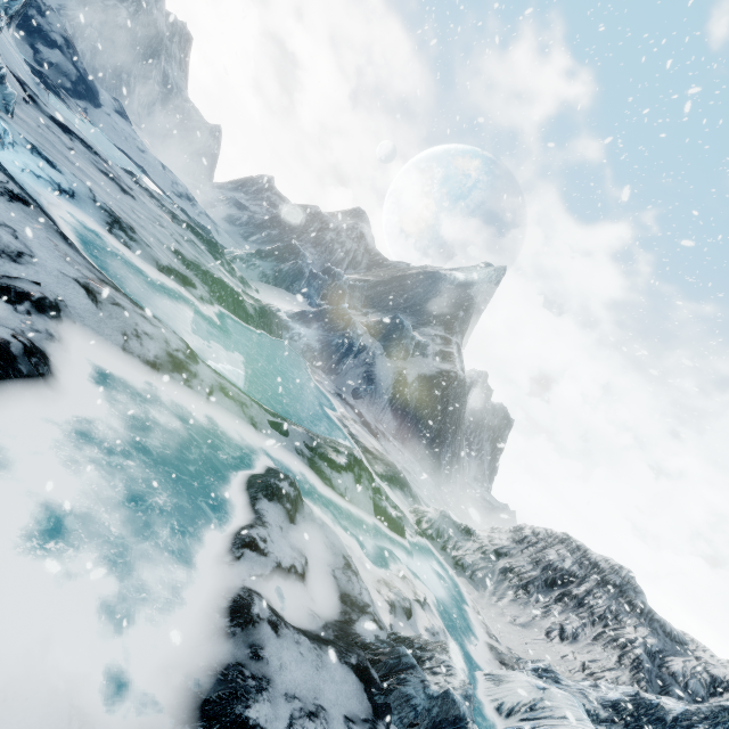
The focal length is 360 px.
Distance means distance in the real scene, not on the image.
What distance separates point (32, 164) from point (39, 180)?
2.79 feet

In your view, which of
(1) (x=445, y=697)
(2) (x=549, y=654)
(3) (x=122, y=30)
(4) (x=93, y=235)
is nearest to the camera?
(1) (x=445, y=697)

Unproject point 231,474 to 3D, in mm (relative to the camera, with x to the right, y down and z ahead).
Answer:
(-2584, 2140, 7098)

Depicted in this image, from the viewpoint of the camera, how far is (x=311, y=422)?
16359mm

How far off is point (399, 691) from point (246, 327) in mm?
18476

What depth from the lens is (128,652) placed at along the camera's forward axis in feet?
11.1

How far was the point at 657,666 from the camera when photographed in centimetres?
1289

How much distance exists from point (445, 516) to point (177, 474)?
46.3ft

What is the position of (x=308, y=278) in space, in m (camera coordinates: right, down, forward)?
(-7.10, -10.83, 45.91)

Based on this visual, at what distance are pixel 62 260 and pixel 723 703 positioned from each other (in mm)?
20014

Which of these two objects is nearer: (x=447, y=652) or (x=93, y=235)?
(x=447, y=652)

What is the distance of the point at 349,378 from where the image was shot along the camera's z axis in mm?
34469

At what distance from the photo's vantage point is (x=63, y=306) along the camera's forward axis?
637cm

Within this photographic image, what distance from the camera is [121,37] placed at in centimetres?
7638

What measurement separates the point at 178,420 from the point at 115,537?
10.1 feet

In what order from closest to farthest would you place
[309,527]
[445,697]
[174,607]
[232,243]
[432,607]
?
[174,607]
[445,697]
[309,527]
[432,607]
[232,243]

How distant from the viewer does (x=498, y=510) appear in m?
43.7

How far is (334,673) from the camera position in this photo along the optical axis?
4.45m

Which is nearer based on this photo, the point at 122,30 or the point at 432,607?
the point at 432,607

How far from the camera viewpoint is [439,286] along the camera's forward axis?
2379 inches

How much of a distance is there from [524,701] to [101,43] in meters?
113

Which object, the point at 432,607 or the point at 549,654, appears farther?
the point at 549,654

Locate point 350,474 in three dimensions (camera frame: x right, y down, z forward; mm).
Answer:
(-457, 3525, 11688)
